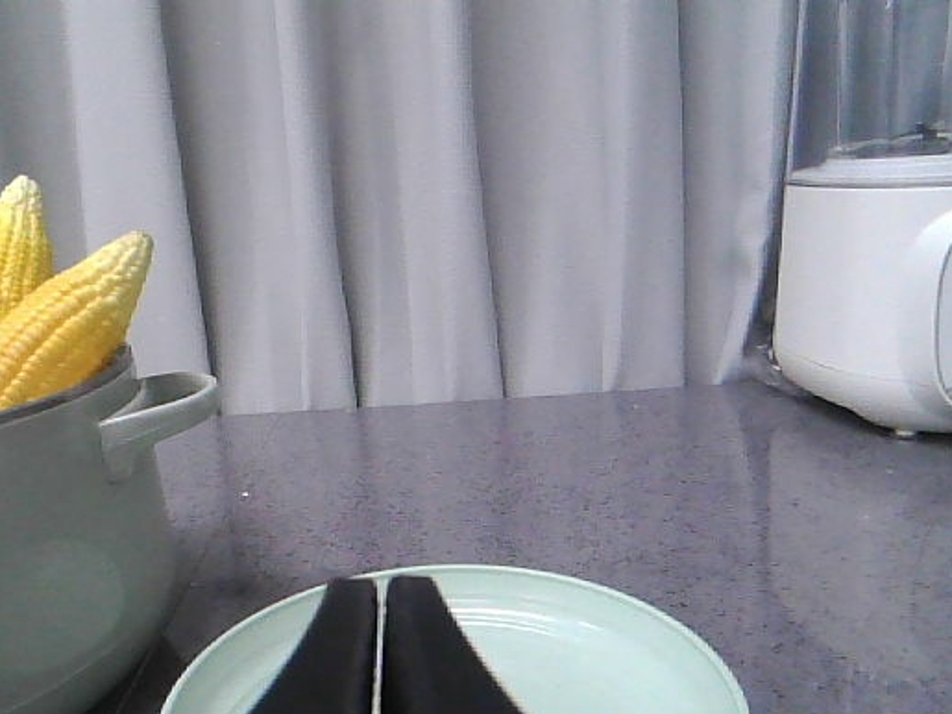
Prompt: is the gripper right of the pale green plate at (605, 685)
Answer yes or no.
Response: no

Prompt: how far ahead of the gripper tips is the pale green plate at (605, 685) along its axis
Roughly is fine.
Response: 18 centimetres

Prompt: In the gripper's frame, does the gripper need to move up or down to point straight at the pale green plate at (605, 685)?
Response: down

